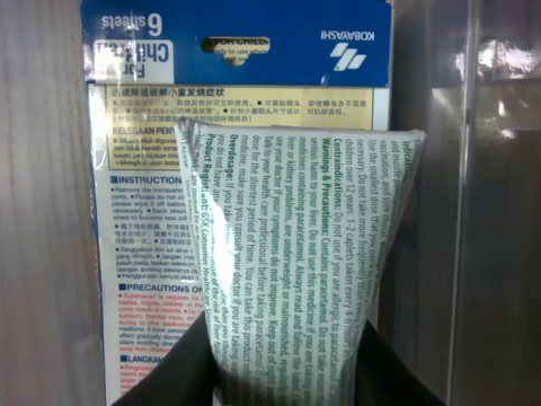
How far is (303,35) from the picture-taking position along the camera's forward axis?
0.115 metres

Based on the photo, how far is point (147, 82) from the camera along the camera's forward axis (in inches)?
4.72

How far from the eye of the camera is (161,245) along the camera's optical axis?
131 mm

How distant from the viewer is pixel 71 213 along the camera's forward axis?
16.1 cm

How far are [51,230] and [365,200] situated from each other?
0.149 m

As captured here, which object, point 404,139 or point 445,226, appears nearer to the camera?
point 404,139

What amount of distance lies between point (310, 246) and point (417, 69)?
0.113 m

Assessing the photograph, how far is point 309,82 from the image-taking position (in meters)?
0.117

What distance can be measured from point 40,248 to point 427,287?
17.2cm

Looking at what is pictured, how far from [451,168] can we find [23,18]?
18.5 cm

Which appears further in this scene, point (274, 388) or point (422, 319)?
point (422, 319)

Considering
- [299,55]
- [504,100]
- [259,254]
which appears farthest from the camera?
[504,100]

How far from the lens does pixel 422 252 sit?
0.156 metres

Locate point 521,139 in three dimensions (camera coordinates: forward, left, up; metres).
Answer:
(0.147, -0.104, 0.026)

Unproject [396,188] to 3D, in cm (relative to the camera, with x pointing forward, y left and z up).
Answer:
(6.6, -2.3, 0.3)

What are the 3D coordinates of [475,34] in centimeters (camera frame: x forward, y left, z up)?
(14.2, -8.2, 6.7)

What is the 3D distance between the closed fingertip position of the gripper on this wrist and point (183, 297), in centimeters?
5.1

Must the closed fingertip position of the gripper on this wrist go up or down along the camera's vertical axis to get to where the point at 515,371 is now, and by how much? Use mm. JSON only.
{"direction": "down", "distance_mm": 43}

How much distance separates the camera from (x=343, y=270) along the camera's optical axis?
0.066m

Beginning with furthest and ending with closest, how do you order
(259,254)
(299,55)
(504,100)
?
1. (504,100)
2. (299,55)
3. (259,254)

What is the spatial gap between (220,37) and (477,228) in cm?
12.8

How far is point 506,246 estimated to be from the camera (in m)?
0.154

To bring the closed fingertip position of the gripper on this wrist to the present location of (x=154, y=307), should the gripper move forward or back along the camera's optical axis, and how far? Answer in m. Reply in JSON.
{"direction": "forward", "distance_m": 0.039}

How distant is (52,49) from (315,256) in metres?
0.147

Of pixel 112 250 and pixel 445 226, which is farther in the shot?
pixel 445 226

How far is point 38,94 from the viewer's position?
153 mm

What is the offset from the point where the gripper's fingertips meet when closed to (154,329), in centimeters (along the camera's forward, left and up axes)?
(4.0, 4.5, -1.2)
